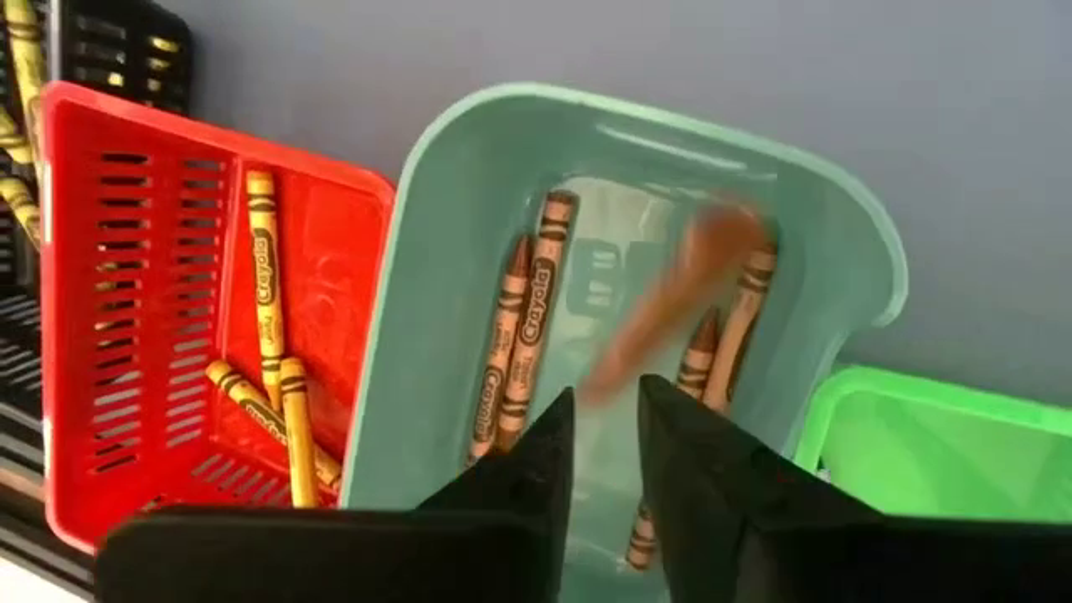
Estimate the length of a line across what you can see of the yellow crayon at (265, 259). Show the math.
Actual span ≈ 9.1 cm
Edge pixels: (259, 170), (277, 411)
Span in pixels = √((277 − 259)² + (411 − 170)²) = 242 px
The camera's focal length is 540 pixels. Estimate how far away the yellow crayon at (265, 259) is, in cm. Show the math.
Distance = focal length × actual span / span in pixels = 540 × 9.1 / 242 = 20.3 cm
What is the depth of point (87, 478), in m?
0.19
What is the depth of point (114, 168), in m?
0.16
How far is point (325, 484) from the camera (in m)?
0.21
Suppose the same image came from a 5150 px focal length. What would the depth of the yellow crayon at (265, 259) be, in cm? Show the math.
Distance = focal length × actual span / span in pixels = 5150 × 9.1 / 242 = 193.7 cm
